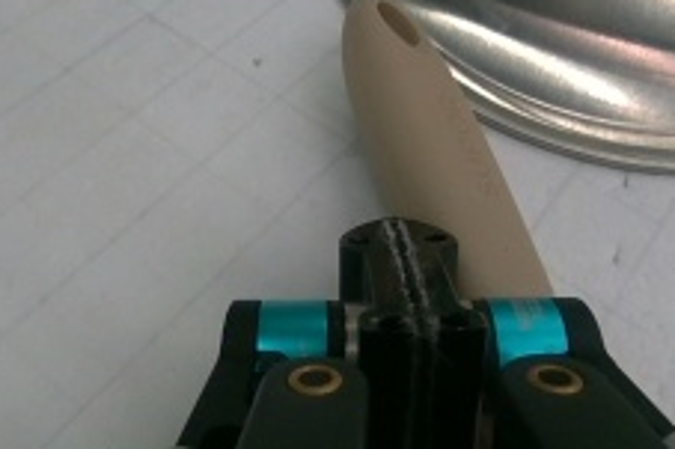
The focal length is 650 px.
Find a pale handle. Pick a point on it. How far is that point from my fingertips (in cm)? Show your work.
Where the fingertips would meet: at (378, 289), depth ~ 11.2 cm
Pale handle: at (435, 168), depth ~ 9.8 cm
Ahead = object depth - fingertip depth = 9.8 - 11.2 = -1.4 cm
Right of the fingertips ~ 0.8 cm
Down from the fingertips ~ -1.9 cm
Total distance = sqrt(ahead**2 + right**2 + down**2) = sqrt((-1.4)**2 + 0.8**2 + (-1.9)**2) = 2.5 cm
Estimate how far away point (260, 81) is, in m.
0.140
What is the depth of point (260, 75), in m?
0.141
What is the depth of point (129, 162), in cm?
12.7
